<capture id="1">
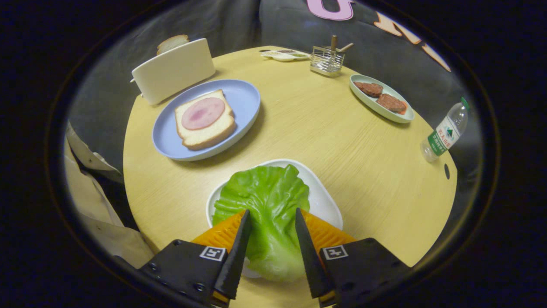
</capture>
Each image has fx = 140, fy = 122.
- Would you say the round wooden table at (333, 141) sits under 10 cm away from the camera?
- no
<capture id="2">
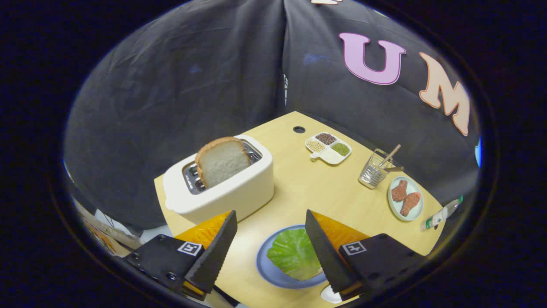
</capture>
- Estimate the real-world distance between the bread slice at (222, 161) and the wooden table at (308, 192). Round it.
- 27 cm
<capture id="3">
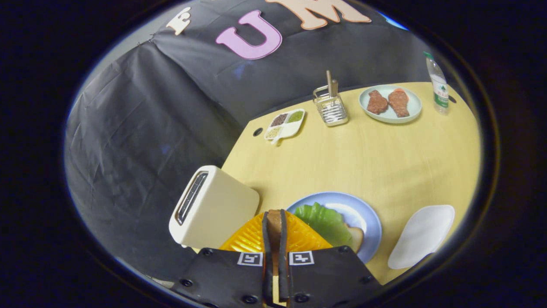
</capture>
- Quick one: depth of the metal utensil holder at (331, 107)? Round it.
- 35 cm
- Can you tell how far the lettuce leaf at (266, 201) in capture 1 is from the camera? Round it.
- 14 cm
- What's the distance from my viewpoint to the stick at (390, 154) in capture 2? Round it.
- 35 cm
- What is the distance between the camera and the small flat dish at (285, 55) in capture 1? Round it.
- 41 cm
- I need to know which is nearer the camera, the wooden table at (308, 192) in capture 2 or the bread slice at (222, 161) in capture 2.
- the bread slice
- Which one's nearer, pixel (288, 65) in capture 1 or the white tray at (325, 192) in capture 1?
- the white tray at (325, 192) in capture 1
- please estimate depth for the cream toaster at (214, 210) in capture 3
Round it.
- 25 cm
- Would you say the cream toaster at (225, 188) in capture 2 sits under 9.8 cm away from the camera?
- no
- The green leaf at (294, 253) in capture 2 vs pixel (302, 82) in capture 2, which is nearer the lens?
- the green leaf at (294, 253) in capture 2
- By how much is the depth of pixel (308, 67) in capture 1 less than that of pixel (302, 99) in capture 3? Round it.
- 28 cm
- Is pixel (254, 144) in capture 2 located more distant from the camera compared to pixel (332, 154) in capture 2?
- no
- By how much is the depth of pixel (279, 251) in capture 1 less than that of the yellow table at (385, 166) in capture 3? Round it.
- 12 cm
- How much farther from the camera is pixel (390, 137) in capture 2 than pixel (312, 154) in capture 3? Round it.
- 11 cm
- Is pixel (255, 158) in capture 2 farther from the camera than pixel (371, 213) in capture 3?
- yes
